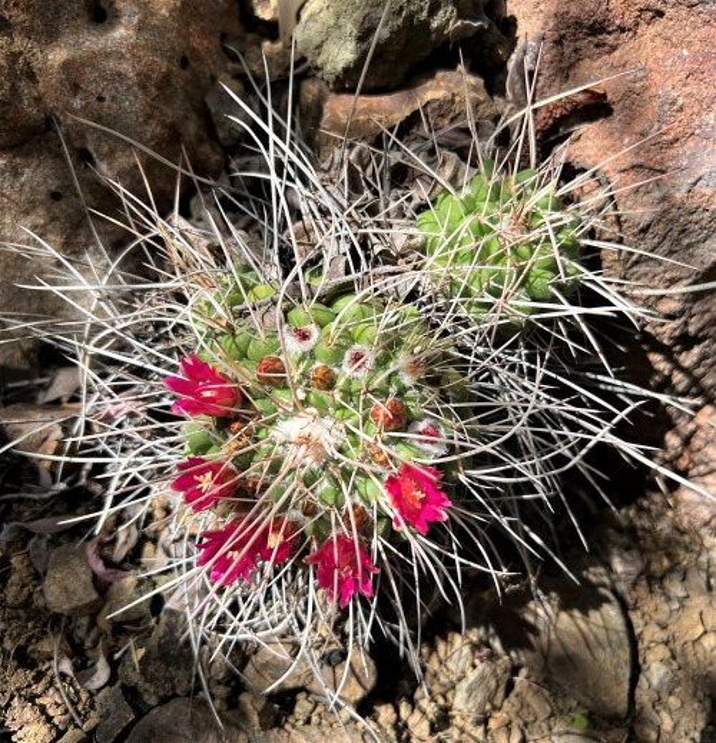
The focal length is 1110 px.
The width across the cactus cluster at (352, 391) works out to 20 cm.
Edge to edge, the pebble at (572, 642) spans 4 cm.
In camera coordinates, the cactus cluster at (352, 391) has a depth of 34 cm.
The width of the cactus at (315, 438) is 10 cm.
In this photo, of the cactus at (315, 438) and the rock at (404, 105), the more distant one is the rock.
